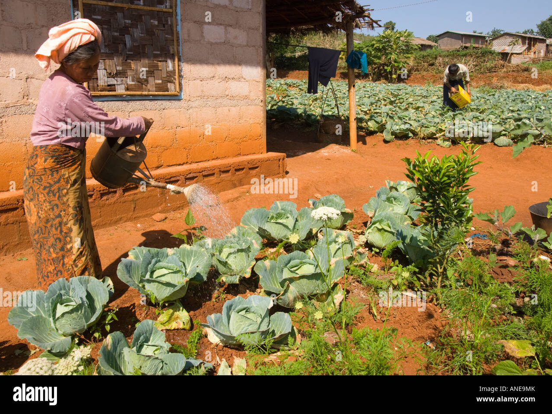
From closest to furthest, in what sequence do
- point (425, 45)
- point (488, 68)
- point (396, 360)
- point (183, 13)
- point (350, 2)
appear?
point (396, 360)
point (183, 13)
point (350, 2)
point (488, 68)
point (425, 45)

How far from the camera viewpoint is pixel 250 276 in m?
3.54

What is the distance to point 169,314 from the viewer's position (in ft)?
9.46

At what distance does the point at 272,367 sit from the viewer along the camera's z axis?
2314 millimetres

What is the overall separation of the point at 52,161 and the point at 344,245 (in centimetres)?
229

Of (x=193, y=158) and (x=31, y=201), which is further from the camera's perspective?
(x=193, y=158)

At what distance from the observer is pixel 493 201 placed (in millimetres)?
5816

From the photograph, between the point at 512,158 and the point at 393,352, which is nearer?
the point at 393,352

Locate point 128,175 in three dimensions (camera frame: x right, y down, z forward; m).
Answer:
(-1.18, -0.25, 3.18)

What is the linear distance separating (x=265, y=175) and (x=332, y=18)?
4.36 meters

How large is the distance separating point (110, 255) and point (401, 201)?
3116mm

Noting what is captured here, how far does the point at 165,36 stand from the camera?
15.3 ft

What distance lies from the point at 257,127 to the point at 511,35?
45.9 metres

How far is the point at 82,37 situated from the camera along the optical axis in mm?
2510

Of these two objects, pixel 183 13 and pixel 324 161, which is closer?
pixel 183 13

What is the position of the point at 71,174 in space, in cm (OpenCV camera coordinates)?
(-140, -22, 274)

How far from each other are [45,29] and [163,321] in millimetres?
3029

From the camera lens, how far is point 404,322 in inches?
116

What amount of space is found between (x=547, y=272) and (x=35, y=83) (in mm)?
4684

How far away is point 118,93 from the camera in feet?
14.4

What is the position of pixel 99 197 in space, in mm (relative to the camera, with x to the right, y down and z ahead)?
(-1918, -102, 4338)

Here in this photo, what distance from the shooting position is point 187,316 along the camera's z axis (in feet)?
9.56

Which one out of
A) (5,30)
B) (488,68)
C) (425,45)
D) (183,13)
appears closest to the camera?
(5,30)
